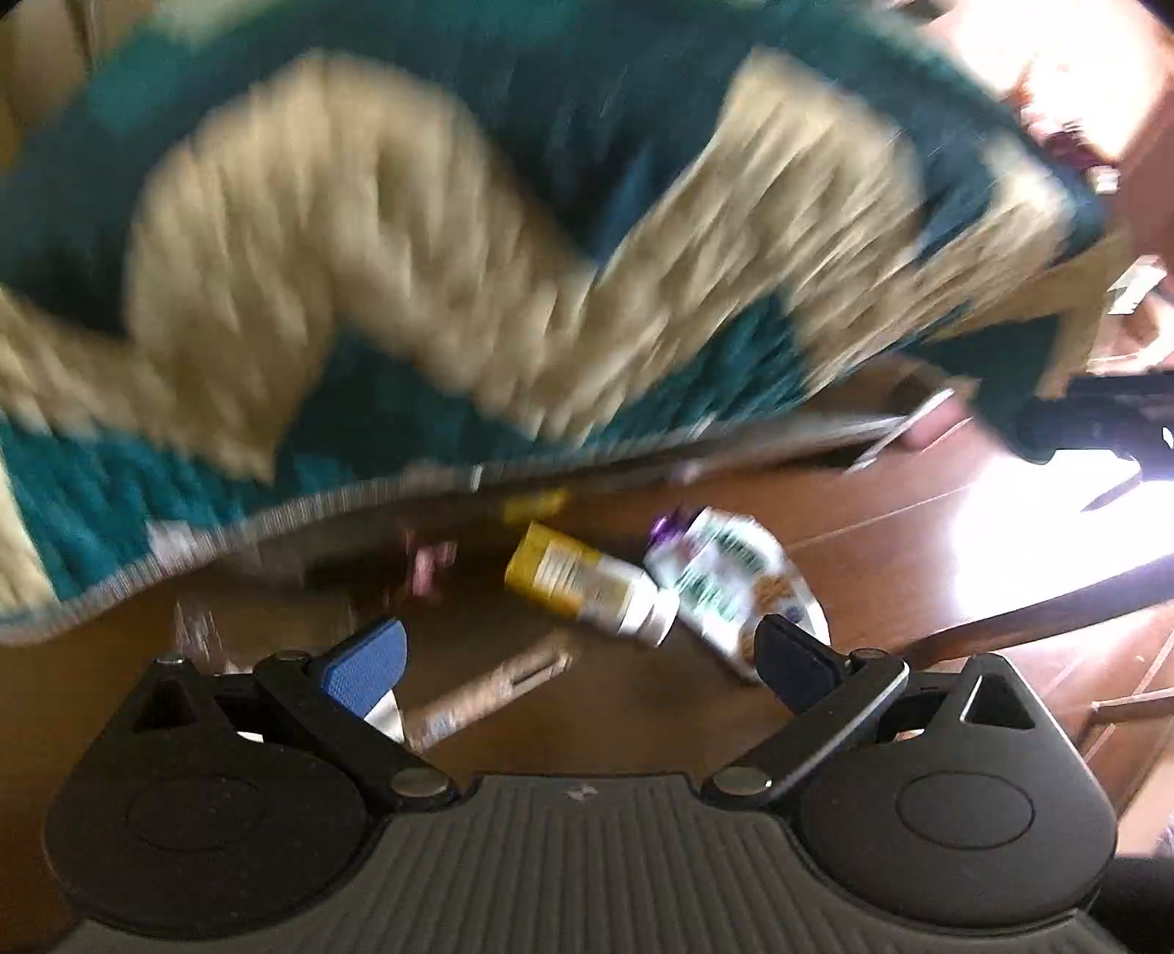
(1) Guess the length of the yellow-and-white bottle.
A) 30.6 cm B) 46.0 cm C) 13.5 cm D) 20.4 cm
Solution: C) 13.5 cm
(2) Checking: how far is the yellow-and-white bottle at pixel (587, 591) from the white snack wrapper at pixel (726, 579)?
A) 5.6 cm B) 11.7 cm C) 24.4 cm
Solution: B) 11.7 cm
(3) With the gripper opened to 10 cm, will the yellow-and-white bottle fit between the fingers?
A) No B) Yes
Solution: B) Yes
(4) How far is the small pink scrap at pixel (421, 570) from the paper tube at pixel (491, 690)?
A) 42.6 cm B) 83.7 cm C) 11.0 cm D) 21.7 cm
Solution: C) 11.0 cm
